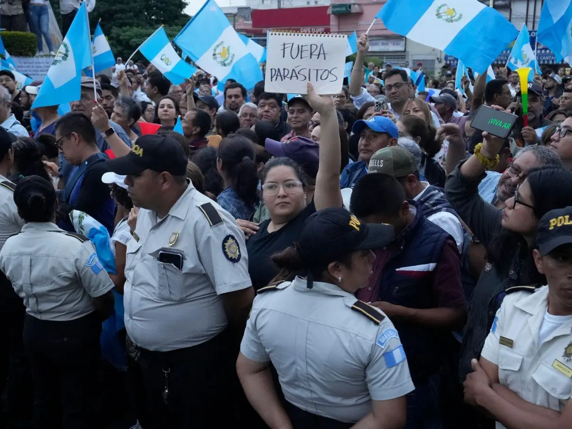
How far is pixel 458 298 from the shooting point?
3.10 metres

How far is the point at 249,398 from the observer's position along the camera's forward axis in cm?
267

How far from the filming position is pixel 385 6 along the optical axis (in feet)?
20.7

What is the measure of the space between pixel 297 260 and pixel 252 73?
6.84 m

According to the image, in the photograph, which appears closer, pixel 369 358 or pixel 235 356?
pixel 369 358

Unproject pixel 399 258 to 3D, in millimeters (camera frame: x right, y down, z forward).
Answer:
(557, 214, 3097)

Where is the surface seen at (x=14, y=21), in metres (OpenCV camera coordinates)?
(-7.48, -5.32, 17.30)

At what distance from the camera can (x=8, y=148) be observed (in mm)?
4499

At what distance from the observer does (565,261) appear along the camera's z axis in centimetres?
220

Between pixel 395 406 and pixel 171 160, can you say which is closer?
pixel 395 406

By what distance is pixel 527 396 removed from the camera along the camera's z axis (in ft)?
7.49

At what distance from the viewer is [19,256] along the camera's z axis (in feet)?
12.4

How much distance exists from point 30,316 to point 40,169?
157 cm

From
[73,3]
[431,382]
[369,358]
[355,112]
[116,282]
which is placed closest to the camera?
[369,358]

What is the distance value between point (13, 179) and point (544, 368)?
3.98 m

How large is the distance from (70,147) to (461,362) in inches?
139

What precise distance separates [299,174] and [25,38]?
14.0 m

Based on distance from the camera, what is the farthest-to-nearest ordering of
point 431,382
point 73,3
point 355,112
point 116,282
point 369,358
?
point 73,3 → point 355,112 → point 116,282 → point 431,382 → point 369,358

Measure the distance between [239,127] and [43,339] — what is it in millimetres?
3883

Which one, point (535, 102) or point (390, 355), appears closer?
point (390, 355)

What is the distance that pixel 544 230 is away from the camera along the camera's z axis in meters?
2.28

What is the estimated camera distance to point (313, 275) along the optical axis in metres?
2.40

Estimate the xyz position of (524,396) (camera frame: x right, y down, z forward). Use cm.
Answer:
(86, 66, 230)
